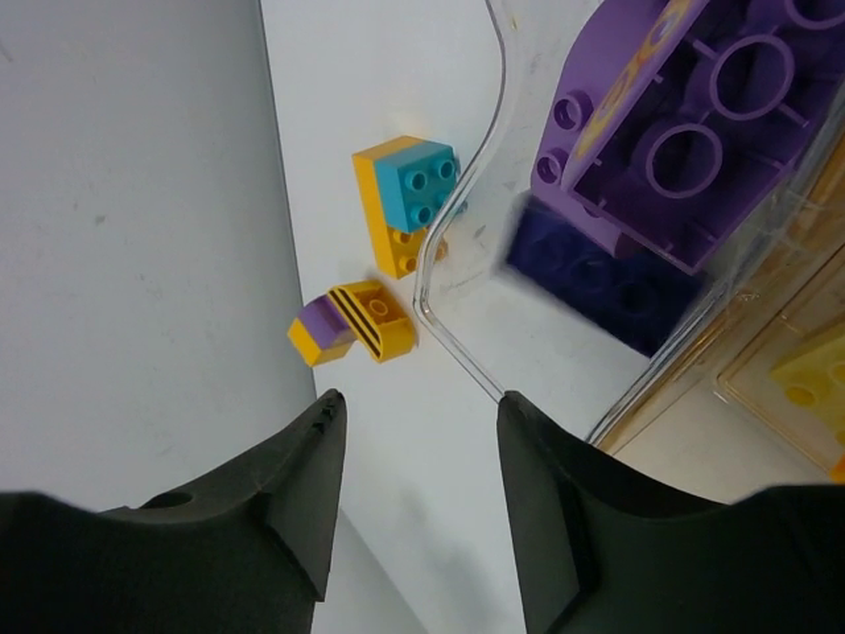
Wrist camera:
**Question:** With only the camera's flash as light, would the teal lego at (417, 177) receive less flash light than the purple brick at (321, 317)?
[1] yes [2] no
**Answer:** [2] no

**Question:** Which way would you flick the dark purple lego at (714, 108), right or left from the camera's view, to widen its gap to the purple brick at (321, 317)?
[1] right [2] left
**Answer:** [1] right

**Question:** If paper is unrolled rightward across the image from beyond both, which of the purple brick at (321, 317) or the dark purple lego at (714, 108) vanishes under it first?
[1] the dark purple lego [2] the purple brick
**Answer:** [2] the purple brick

